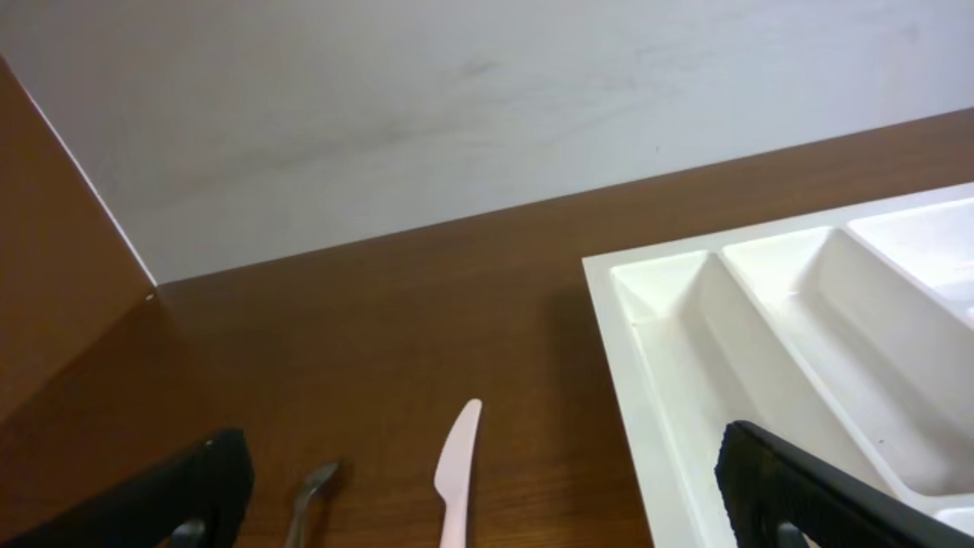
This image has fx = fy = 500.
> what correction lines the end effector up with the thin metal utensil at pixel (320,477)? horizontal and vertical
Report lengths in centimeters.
Shift it 10.6 cm left and 17.8 cm down.
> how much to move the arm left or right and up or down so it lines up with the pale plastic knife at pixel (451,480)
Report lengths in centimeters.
Move 2.2 cm left and 16.4 cm down.
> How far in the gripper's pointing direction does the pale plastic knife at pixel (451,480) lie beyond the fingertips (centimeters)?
13.7 cm ahead.
